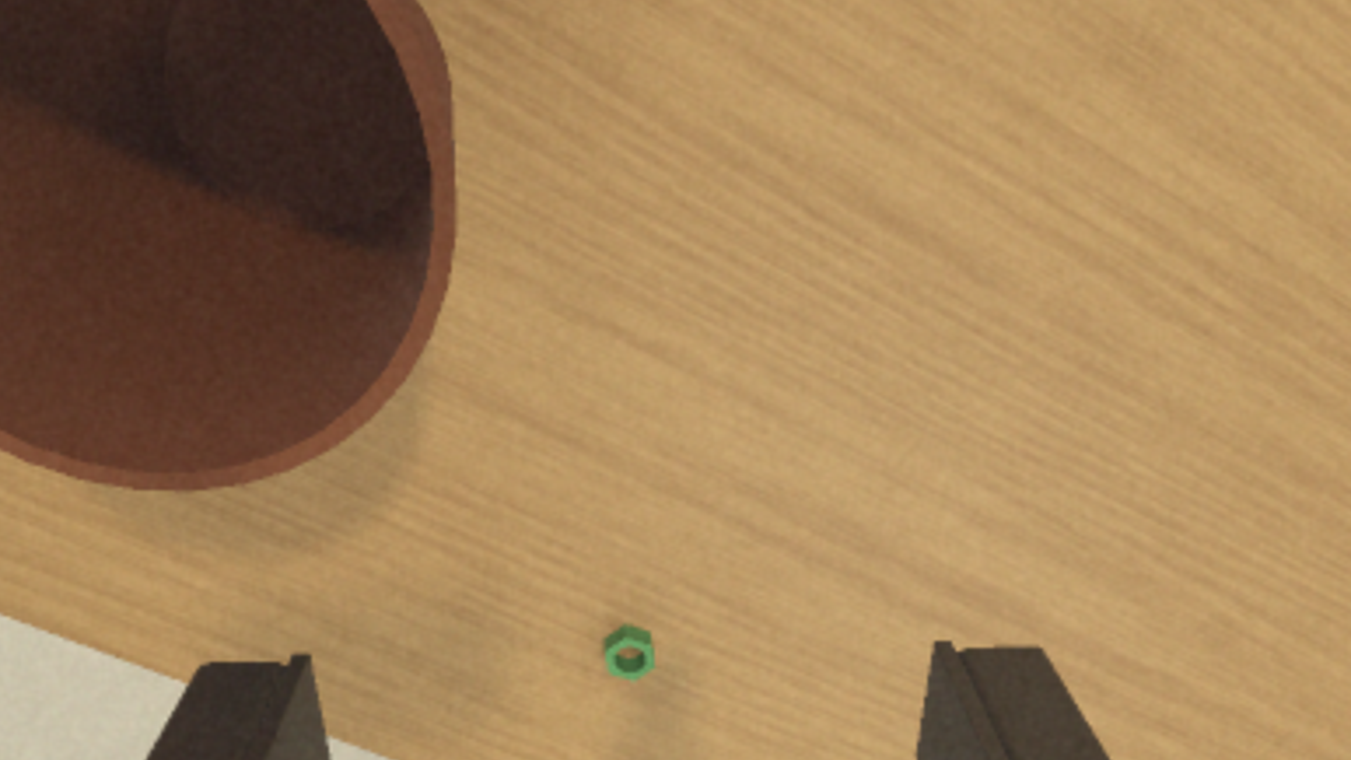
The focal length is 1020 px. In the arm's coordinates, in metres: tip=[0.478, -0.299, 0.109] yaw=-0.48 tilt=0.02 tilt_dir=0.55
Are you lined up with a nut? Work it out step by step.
Nut: pixel (628, 639)
Spot straight below the gripper: (613, 346)
Error right in the image ≈ 0.003 m
Error up in the image ≈ -0.081 m
Image right, in the arm's axes = (cos(yaw), sin(yaw)) = (cos(-0.48), sin(-0.48)) = (0.887, -0.462)
Image up, in the arm's axes = (-sin(yaw), cos(yaw)) = (0.462, 0.887)
Move = error right × image right + error up × image up = 0.003 × (0.887, -0.462) + (-0.081) × (0.462, 0.887) = (-0.035, -0.073) m
Target = tip + move = (0.478, -0.299) + (-0.035, -0.073) = (0.443, -0.372) m
Distance to move = √((-0.035)² + (-0.073)²) = 0.081 m
Lined up (within 0.02 m)? 0.081 ≥ 0.02, so no
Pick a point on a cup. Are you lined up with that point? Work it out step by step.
Cup: pixel (99, 138)
Spot straight below the gripper: (613, 346)
Error right in the image ≈ -0.094 m
Error up in the image ≈ 0.053 m
Image right, in the arm's axes = (cos(yaw), sin(yaw)) = (cos(-0.48), sin(-0.48)) = (0.887, -0.462)
Image up, in the arm's axes = (-sin(yaw), cos(yaw)) = (0.462, 0.887)
Move = error right × image right + error up × image up = -0.094 × (0.887, -0.462) + 0.053 × (0.462, 0.887) = (-0.059, 0.090) m
Target = tip + move = (0.478, -0.299) + (-0.059, 0.090) = (0.419, -0.209) m
Distance to move = √((-0.059)² + 0.090²) = 0.108 m
Lined up (within 0.02 m)? 0.108 ≥ 0.02, so no
